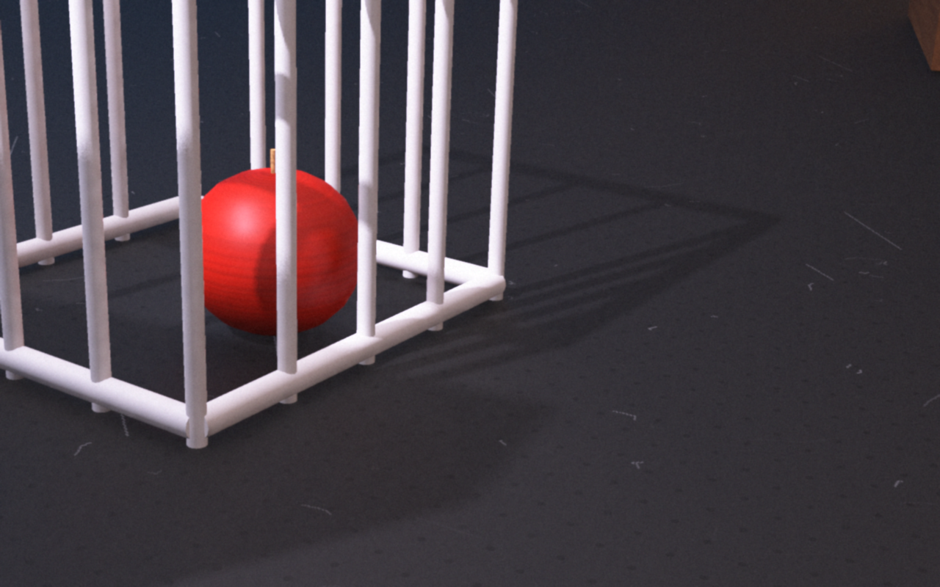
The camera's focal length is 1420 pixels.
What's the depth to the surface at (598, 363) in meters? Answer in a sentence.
I'd say 0.609 m.
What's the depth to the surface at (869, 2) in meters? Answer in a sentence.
I'd say 1.682 m.
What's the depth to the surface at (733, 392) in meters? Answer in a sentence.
I'd say 0.585 m.
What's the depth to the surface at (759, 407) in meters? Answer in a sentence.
I'd say 0.572 m.
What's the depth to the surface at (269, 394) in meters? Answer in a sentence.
I'd say 0.543 m.
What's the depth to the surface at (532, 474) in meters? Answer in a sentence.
I'd say 0.510 m.
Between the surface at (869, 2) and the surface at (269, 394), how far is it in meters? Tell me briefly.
About 1.321 m, straight-line.
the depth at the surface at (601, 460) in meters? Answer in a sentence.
It's about 0.522 m away.
